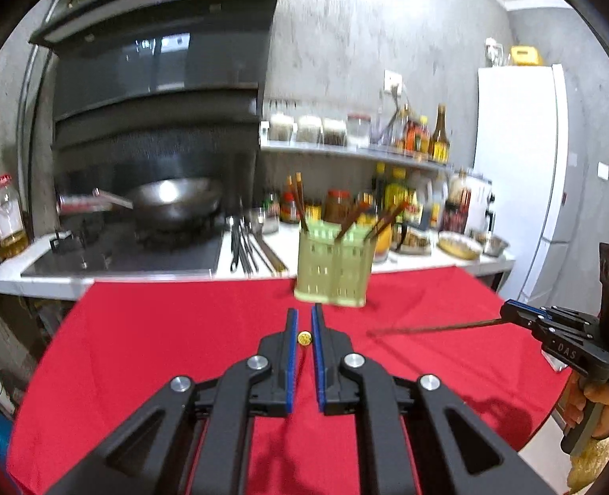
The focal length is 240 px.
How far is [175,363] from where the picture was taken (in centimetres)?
27.8

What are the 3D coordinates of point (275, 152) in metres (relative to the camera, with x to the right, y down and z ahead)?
(-0.105, -0.344, 0.837)

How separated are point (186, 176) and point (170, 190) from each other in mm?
90

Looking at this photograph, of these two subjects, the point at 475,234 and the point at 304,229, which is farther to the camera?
the point at 475,234

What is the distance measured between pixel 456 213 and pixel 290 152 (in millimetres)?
695

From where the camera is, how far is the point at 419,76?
2.642 ft

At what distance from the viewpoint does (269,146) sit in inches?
27.26

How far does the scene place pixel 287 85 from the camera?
2.433 feet

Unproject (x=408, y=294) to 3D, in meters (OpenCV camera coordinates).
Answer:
(0.226, 0.102, 0.494)

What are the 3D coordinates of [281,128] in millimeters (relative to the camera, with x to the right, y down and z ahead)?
(-73, -382, 716)

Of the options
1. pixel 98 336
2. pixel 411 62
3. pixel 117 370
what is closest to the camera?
pixel 117 370

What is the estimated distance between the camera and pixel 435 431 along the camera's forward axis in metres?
0.045

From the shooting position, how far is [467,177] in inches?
31.92

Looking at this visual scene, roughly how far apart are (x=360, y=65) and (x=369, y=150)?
384 mm

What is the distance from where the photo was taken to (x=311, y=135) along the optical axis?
75.4 centimetres

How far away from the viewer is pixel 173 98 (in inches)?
24.99

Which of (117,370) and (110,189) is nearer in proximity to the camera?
(117,370)

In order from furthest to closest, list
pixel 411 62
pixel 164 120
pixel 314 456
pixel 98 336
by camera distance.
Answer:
pixel 411 62
pixel 164 120
pixel 98 336
pixel 314 456

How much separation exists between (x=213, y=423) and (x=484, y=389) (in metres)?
0.395

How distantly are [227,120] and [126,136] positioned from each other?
397 millimetres

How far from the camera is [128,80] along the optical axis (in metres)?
0.529

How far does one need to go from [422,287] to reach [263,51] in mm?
869

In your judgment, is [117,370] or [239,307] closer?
[117,370]
